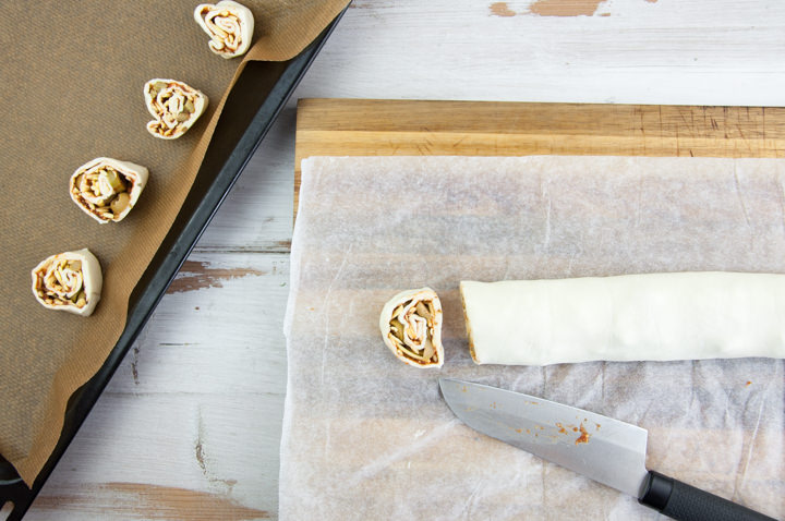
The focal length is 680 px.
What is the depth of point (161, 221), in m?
0.48
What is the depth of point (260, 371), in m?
0.52
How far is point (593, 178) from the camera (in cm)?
48.5
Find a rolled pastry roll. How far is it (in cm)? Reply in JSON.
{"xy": [413, 327], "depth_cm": 45.0}
